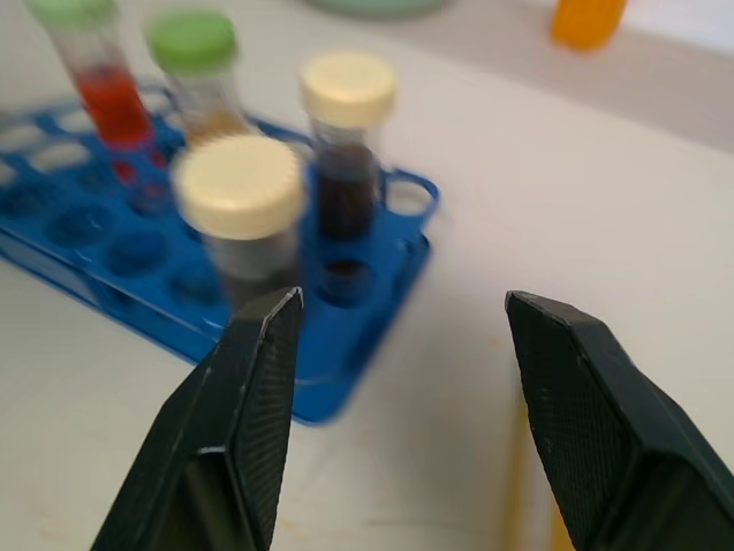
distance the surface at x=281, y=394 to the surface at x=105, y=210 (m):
0.187
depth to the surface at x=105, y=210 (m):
0.219
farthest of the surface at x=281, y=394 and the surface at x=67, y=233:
surface at x=67, y=233
